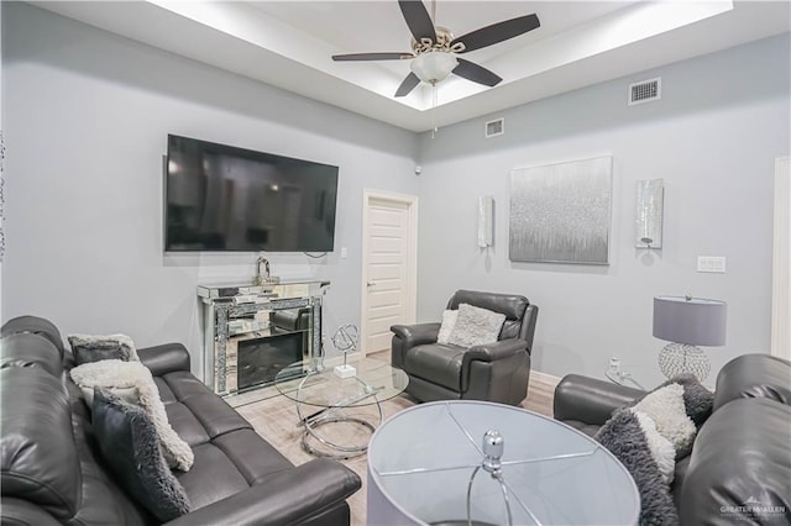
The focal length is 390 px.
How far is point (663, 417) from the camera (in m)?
1.373
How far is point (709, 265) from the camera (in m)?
3.182
